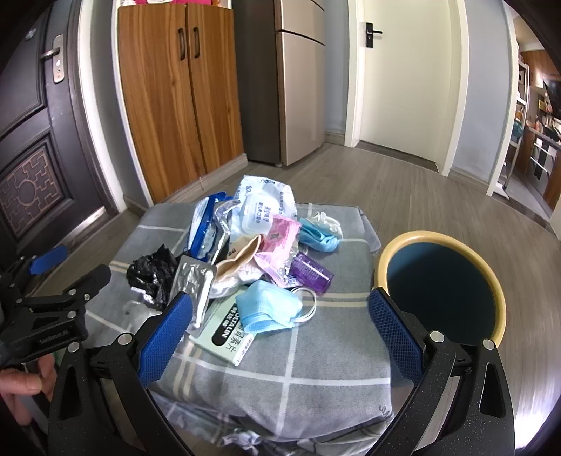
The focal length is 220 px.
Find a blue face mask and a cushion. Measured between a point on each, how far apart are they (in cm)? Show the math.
Blue face mask: pixel (267, 310), depth ≈ 23.4 cm
Cushion: pixel (333, 333), depth ≈ 24.9 cm
Difference in the image plane ≈ 9.2 cm
Depth difference = 24.9 - 23.4 = 1.5 cm
Total distance = sqrt(difference in the image plane^2 + depth difference^2) = sqrt(9.2^2 + 1.5^2) = 9.3 cm
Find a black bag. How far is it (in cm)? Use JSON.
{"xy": [154, 274], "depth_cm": 26.4}
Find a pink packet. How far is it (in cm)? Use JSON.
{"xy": [281, 235], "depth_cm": 30.6}
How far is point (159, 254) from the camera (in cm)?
27.4
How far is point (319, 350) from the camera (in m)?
0.233
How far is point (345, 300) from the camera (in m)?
0.285
